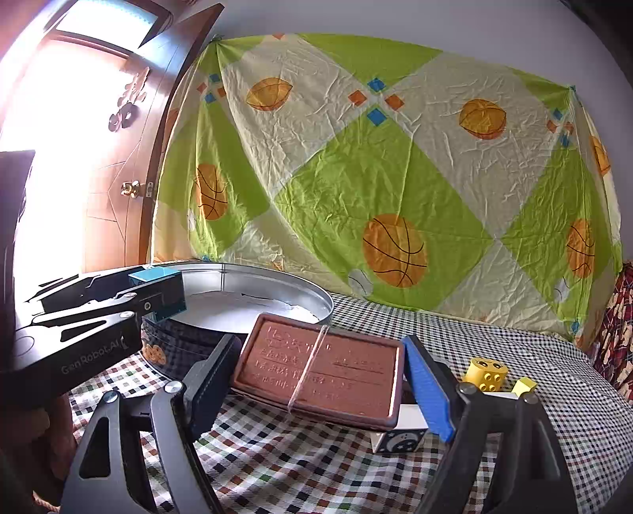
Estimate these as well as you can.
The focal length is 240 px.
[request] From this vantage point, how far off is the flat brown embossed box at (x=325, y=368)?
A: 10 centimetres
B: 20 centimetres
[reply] A: 10 centimetres
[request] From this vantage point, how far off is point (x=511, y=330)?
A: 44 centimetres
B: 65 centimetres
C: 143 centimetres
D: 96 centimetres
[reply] A: 44 centimetres
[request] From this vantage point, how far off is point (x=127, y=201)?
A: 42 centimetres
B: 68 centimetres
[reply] B: 68 centimetres
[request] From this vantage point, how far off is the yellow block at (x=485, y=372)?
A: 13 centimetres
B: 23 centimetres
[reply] B: 23 centimetres
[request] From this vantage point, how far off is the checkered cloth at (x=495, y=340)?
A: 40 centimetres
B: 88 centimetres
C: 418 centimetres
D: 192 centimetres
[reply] A: 40 centimetres
